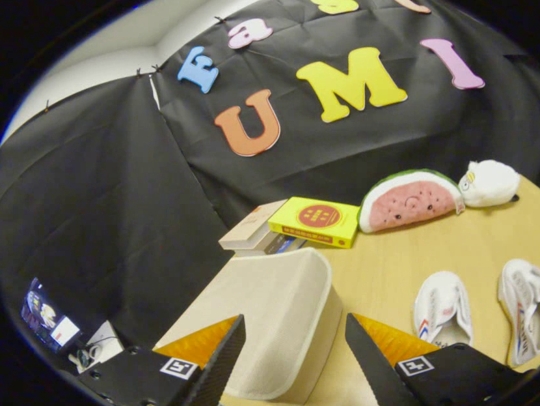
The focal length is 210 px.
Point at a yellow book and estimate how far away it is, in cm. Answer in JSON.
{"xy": [315, 221], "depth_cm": 61.9}
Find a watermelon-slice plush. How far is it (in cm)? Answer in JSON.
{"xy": [408, 201], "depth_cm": 49.1}
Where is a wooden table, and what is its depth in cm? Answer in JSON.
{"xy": [463, 246], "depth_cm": 37.1}
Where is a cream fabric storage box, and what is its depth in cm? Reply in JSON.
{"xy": [274, 320], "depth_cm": 22.5}
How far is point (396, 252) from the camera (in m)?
0.475
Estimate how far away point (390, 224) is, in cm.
53.7
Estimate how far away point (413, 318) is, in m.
0.279
